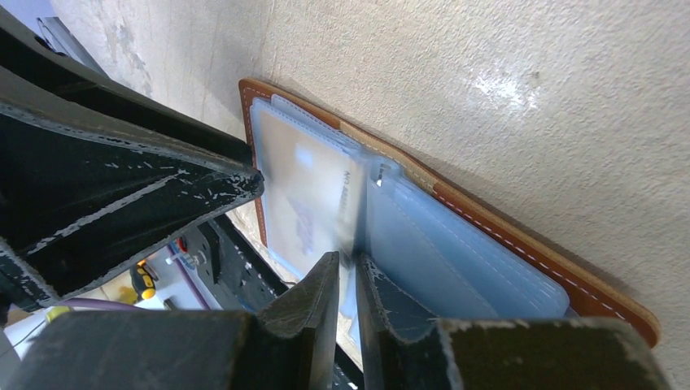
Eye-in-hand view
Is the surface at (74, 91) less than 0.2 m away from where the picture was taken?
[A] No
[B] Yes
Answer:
B
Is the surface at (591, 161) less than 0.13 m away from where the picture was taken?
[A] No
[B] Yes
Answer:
B
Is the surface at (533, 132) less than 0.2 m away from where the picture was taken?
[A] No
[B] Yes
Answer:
B
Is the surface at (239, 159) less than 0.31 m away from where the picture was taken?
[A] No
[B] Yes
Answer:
B
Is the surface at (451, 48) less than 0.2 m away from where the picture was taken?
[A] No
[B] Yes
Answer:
B
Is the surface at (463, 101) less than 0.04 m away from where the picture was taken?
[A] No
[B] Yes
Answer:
A
